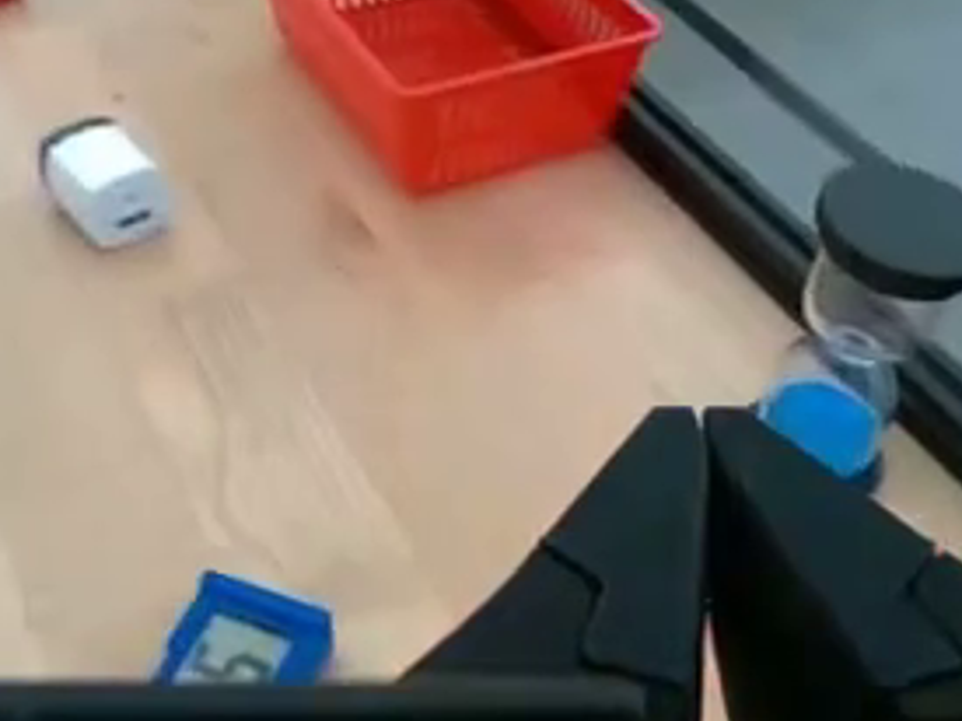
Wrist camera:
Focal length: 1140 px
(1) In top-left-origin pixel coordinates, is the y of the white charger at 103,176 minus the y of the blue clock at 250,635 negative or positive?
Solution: negative
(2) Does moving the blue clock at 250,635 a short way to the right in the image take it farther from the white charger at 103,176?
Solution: yes
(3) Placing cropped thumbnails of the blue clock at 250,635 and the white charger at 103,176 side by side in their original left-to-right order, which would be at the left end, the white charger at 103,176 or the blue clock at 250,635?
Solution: the white charger
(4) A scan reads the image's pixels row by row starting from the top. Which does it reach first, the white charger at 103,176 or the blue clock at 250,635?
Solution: the white charger
